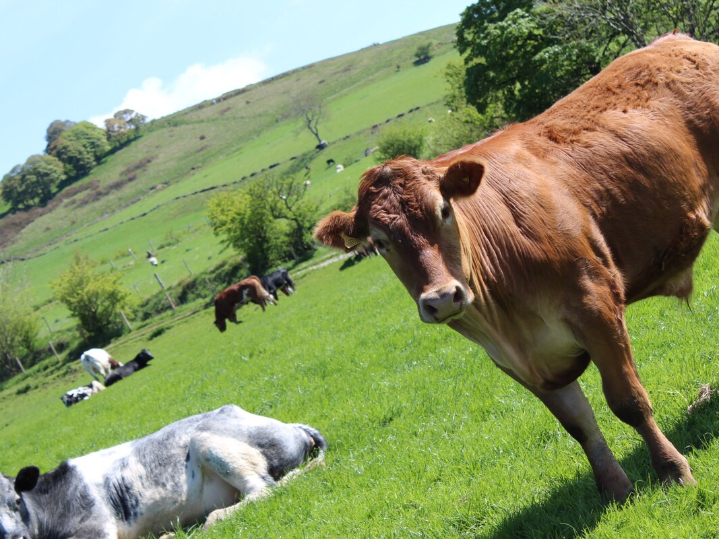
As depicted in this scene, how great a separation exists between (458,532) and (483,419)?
252 cm

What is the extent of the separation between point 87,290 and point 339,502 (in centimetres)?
5502

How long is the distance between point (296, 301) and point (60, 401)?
14841mm

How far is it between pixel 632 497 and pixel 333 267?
1497 inches

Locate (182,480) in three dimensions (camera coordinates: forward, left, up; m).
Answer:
(8.68, 2.23, -2.67)

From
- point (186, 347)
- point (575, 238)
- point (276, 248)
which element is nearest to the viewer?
point (575, 238)

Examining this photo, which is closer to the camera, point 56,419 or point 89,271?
point 56,419

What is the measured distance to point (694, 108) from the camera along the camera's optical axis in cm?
578

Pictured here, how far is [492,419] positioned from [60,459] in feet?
37.1

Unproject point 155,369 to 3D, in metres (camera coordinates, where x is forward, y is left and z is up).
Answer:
(30.19, 8.97, -4.40)

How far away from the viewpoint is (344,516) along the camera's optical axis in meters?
6.38

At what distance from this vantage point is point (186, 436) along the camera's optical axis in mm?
8957

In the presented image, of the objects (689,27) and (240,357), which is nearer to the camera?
(240,357)

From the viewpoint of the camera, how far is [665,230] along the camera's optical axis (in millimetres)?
5409

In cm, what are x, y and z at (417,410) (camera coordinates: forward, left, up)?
(868, -73, -178)

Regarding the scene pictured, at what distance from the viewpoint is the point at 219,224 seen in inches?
2197

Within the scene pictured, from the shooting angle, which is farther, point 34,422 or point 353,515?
point 34,422

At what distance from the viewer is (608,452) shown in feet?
16.0

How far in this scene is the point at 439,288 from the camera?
4389 millimetres

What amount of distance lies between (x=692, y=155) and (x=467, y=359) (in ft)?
15.9

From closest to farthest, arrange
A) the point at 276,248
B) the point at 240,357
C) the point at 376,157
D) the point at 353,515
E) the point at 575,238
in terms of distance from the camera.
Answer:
the point at 575,238 → the point at 353,515 → the point at 240,357 → the point at 276,248 → the point at 376,157

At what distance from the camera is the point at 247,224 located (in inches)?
2132

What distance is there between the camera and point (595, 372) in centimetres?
767
